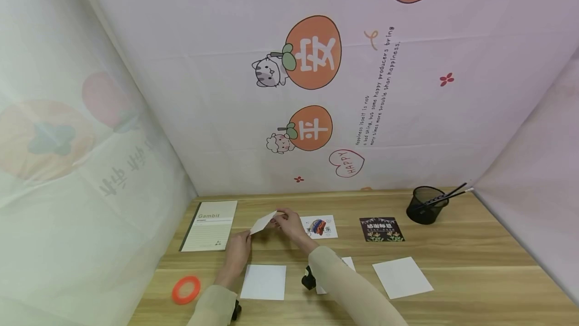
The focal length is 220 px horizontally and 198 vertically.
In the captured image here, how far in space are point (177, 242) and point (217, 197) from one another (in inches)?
8.82

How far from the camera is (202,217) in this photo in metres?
0.756

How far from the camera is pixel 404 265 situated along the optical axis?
57.2 centimetres

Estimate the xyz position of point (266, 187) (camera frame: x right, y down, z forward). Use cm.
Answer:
(-8.4, 10.2, 81.1)

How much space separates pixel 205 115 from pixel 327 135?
1.126ft

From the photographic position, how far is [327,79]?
517 mm

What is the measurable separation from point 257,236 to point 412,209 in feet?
1.663

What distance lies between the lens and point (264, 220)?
0.656 m

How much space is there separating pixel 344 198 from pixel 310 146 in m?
0.266

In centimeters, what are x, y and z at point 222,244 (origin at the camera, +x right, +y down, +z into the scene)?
(-20.6, 27.5, 66.1)

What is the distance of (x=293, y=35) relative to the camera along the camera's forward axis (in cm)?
45.5

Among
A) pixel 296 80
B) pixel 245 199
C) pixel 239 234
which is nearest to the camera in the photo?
pixel 296 80

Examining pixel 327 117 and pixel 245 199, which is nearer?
pixel 327 117

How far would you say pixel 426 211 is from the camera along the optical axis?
697mm

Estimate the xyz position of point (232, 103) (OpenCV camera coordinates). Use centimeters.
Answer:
(-14.7, -16.9, 55.7)

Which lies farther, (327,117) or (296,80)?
(327,117)

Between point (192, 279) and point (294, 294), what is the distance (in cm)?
27.4

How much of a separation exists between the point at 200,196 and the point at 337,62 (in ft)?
2.291

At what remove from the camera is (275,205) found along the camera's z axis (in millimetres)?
821

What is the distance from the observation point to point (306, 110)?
22.81 inches

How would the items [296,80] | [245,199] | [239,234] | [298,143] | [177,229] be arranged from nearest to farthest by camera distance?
[296,80] → [239,234] → [298,143] → [177,229] → [245,199]

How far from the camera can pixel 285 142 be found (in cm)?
65.3

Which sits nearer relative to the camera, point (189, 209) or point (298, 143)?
point (298, 143)
